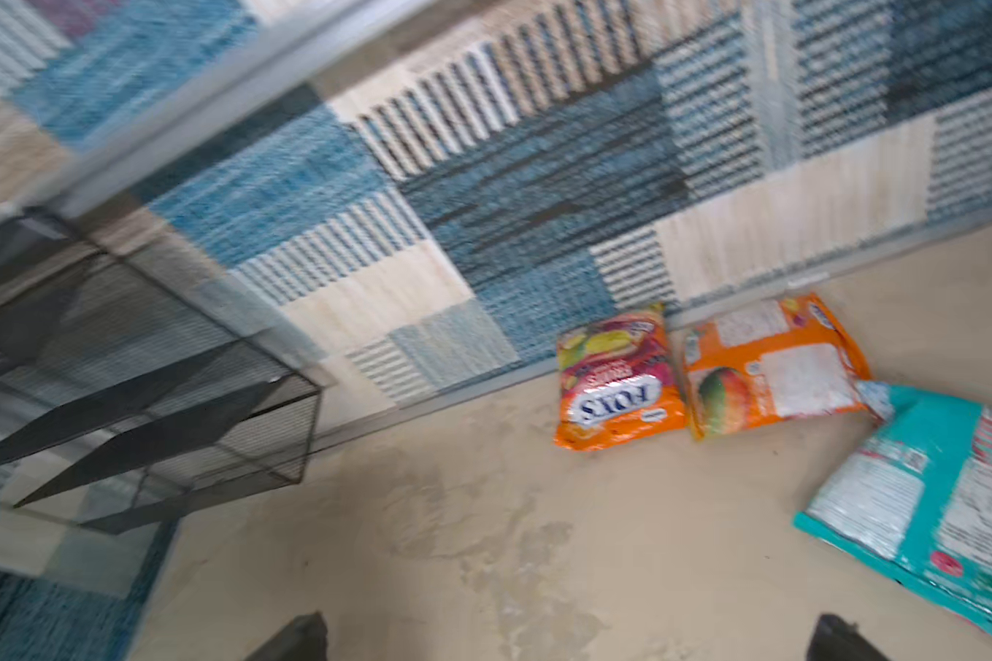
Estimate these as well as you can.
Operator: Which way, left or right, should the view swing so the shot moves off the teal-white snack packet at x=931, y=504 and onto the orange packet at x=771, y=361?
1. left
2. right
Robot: 1
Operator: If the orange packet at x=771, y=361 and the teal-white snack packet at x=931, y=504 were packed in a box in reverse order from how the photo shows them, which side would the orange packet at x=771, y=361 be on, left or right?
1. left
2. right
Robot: 2
